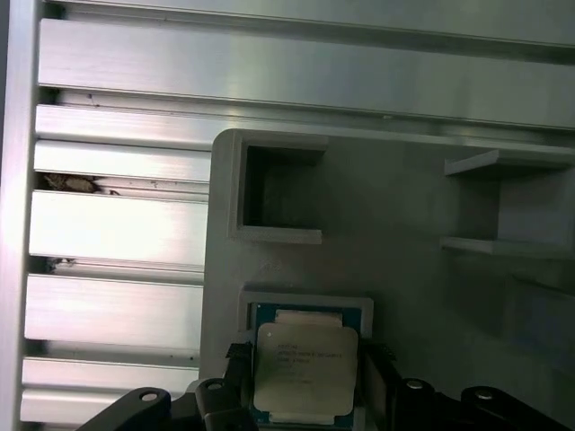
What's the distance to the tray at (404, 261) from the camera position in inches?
Approximately 6.4 in.
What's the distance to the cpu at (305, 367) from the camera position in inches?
Approximately 5.9 in.
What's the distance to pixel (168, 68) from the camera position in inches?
Approximately 6.4 in.
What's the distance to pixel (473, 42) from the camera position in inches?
Approximately 6.6 in.
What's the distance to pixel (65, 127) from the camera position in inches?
Approximately 6.4 in.
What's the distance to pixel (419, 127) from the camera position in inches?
Approximately 6.7 in.
